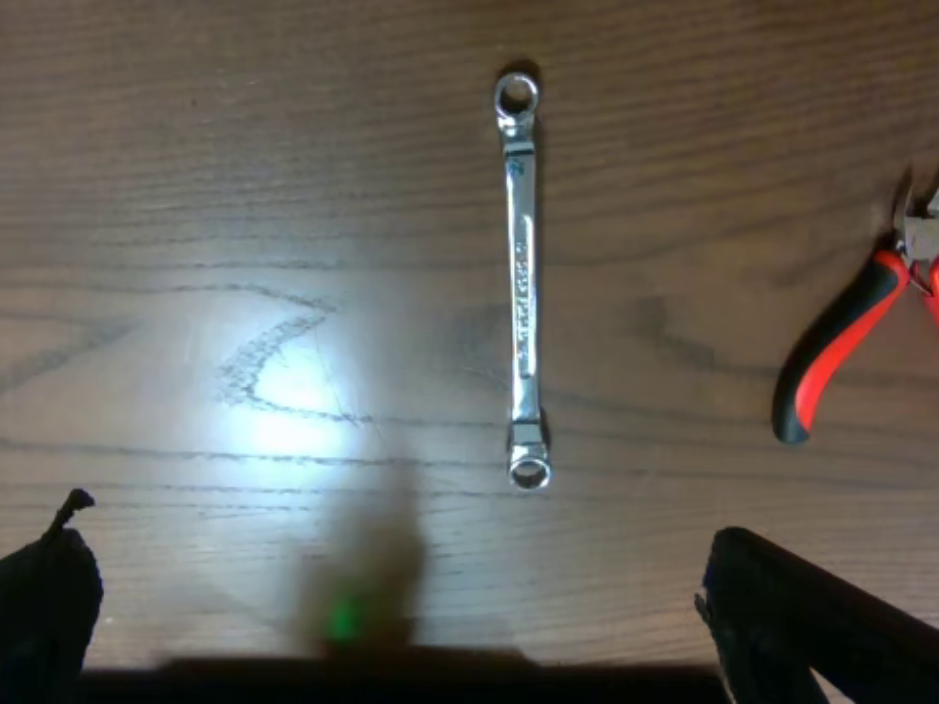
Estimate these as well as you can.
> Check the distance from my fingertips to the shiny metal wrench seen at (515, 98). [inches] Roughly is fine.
7
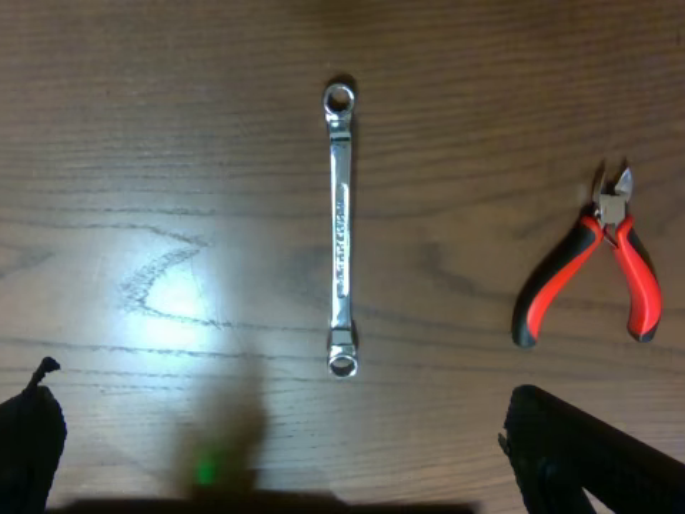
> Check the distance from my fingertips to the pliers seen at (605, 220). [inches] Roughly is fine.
9
